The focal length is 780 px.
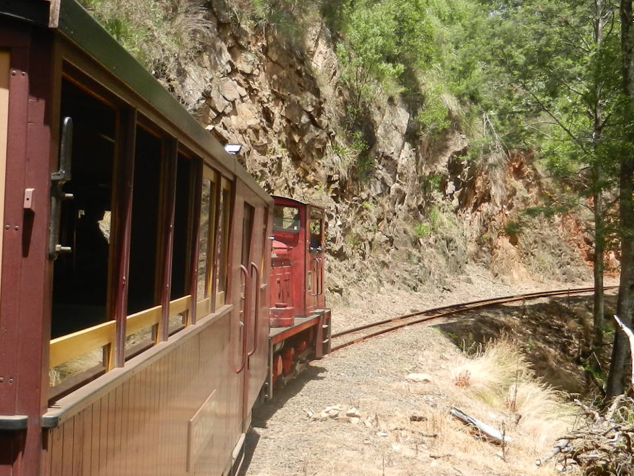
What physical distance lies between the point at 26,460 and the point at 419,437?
730 cm

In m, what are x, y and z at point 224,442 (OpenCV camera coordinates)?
(-0.71, 1.58, 6.06)

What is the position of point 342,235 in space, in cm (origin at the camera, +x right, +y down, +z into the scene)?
(69, -7, 2065)

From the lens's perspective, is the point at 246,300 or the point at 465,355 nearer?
the point at 246,300

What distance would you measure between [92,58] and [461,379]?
36.0ft

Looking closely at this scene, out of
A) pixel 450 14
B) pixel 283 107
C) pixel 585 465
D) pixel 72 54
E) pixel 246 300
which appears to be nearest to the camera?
pixel 72 54

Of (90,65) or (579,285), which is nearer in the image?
(90,65)

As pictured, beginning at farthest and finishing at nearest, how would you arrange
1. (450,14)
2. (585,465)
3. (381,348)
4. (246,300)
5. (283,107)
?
1. (450,14)
2. (283,107)
3. (381,348)
4. (585,465)
5. (246,300)

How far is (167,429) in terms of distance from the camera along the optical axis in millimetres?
3879

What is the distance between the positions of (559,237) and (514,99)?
13804mm

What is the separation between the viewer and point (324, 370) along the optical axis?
40.4 ft

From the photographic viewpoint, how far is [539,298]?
24587mm

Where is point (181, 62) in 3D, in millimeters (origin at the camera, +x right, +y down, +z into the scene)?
(-2737, -3562, 15867)

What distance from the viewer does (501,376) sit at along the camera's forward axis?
1400cm

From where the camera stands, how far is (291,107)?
1917cm

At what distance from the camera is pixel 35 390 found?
2.28 m

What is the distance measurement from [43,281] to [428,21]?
896 inches

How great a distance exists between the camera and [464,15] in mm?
29511

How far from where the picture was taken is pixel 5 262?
7.61ft

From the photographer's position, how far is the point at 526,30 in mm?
19475

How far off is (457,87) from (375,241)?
8.65 metres

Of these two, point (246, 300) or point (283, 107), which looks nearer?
point (246, 300)

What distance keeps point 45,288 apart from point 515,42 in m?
19.0
